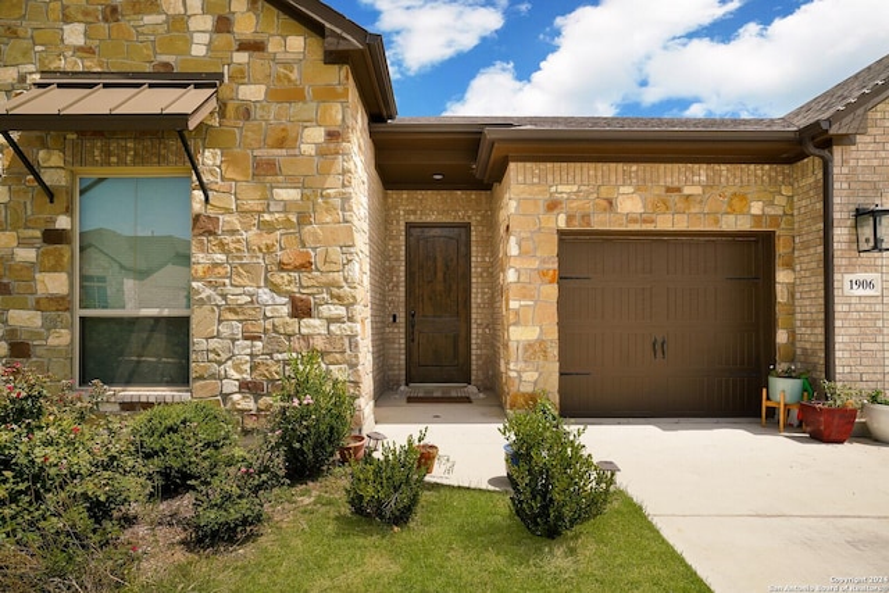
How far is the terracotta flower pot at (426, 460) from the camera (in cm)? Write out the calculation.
Edges: (428, 443), (428, 474)
True size ≈ 23.9 cm
Apparent size = 474 - 443 = 31 px
Focal length ≈ 540 px
Depth = focal length · true size / apparent size = 540 · 23.9 / 31 = 416.3 cm
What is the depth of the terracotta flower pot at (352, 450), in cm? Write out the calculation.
Edges: (351, 435), (351, 462)
True size ≈ 22.6 cm
Apparent size = 462 - 435 = 27 px
Depth = focal length · true size / apparent size = 540 · 22.6 / 27 = 452.0 cm
